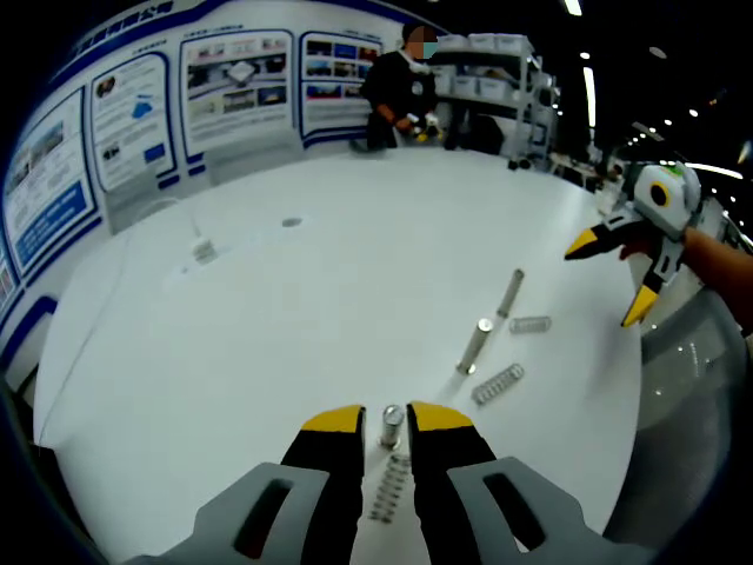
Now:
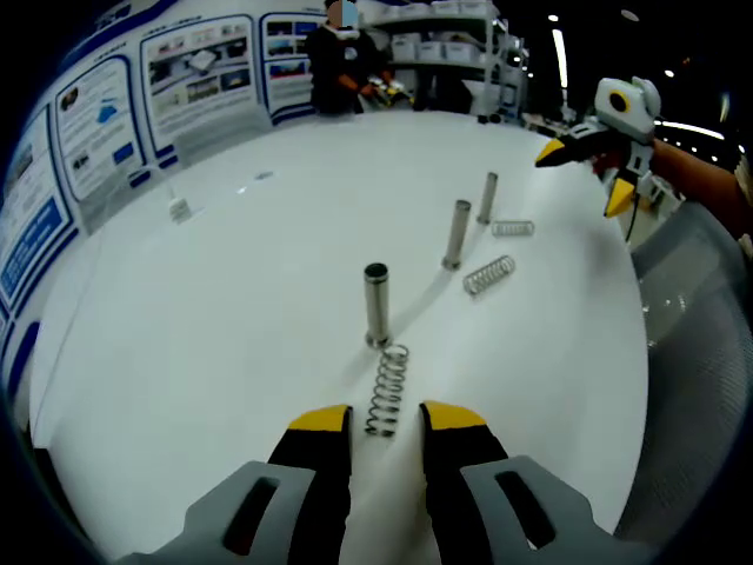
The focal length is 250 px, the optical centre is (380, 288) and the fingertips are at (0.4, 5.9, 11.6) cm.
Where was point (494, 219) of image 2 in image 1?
[513, 314]
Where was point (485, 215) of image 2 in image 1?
[505, 309]
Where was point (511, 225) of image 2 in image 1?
[529, 321]
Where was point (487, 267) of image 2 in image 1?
[497, 377]
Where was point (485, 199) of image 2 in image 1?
[508, 295]
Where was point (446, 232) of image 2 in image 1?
[466, 326]
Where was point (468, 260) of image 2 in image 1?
[482, 362]
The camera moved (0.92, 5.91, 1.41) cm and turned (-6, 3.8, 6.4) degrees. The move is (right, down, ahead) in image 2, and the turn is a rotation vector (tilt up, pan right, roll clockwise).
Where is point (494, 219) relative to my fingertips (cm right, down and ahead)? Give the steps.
Same point in image 1: (513, 314)
Lens distortion: too large to triangulate
Depth ~ 26.0 cm
Right of the camera ~ 13.2 cm
Down from the camera ~ -7.9 cm
Offset = (right, down, depth) - fingertips = (13.2, -7.9, 26.0) - (0.4, 5.9, 11.6) = (12.8, -13.8, 14.4) cm
Between the fingers? no
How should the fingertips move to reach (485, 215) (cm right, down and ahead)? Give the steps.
Same point in image 1: (505, 309)
Lens distortion: too large to triangulate
Depth ~ 24.5 cm
Right of the camera ~ 11.3 cm
Down from the camera ~ -7.8 cm
Offset = (right, down, depth) - fingertips = (11.3, -7.8, 24.5) - (0.4, 5.9, 11.6) = (10.9, -13.7, 12.9) cm
Between the fingers? no
